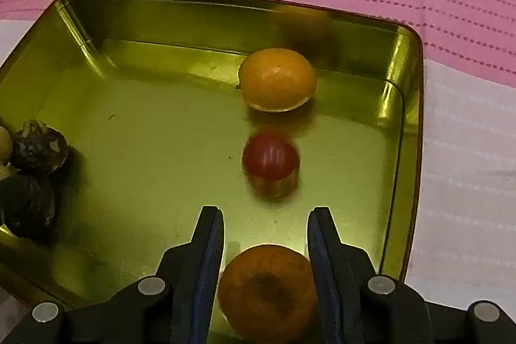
Hey, quick question: would the orange near 277,78 be too wide for the gripper if the fingers open to 0.085 meters?
no
As seen in the frame, should the orange near 277,78 be carried up or down to reach the dark wrinkled fruit near 41,149?
down
Does the dark wrinkled fruit near 41,149 appear to the left or to the right of the orange near 277,78 in the frame?
left
